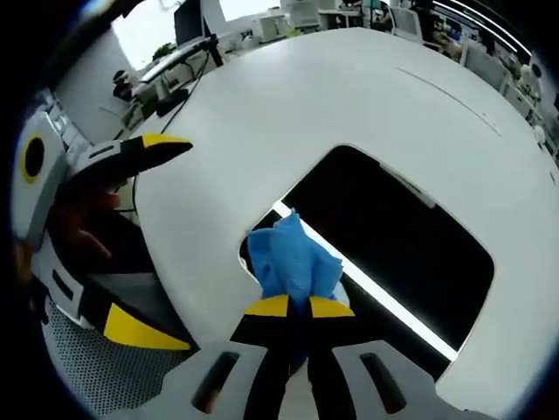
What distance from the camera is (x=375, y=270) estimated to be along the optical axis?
0.13m

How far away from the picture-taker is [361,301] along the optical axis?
0.12 meters

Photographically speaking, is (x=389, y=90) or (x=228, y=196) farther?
(x=389, y=90)

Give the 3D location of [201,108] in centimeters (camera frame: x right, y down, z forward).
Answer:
(-18.1, -21.6, 29.8)

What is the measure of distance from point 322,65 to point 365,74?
0.10 m

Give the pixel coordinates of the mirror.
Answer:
[393, 244]

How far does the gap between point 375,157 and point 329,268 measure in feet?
0.44

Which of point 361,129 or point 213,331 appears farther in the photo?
point 361,129

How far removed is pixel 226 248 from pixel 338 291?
0.354ft

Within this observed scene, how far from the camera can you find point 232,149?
221 mm

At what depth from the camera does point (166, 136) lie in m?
0.13

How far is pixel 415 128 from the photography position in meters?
0.19

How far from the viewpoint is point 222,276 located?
0.16 metres

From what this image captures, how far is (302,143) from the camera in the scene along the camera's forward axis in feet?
0.67

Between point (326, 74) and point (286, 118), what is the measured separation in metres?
0.17

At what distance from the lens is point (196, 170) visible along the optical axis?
218 millimetres

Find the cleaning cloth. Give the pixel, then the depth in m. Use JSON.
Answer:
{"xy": [293, 262], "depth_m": 0.123}

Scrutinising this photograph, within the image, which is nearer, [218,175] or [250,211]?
[250,211]

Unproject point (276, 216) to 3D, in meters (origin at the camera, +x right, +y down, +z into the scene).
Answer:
(-0.013, 0.002, 0.167)
